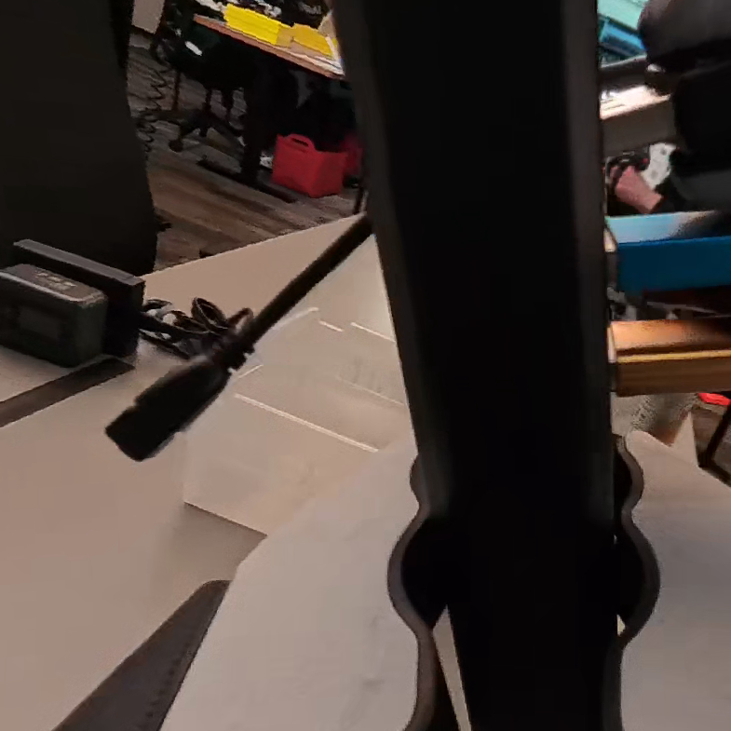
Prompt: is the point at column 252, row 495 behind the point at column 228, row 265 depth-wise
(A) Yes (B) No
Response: (B) No

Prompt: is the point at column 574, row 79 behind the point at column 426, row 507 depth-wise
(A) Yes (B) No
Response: (B) No

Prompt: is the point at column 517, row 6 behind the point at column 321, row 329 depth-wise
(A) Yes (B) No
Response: (B) No

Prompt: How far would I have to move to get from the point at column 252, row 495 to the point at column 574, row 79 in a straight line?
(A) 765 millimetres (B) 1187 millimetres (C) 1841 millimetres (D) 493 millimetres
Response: (D) 493 millimetres

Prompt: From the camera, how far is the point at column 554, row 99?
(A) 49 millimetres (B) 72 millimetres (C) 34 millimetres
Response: (B) 72 millimetres

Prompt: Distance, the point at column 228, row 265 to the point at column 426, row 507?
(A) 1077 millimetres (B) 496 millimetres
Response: (A) 1077 millimetres

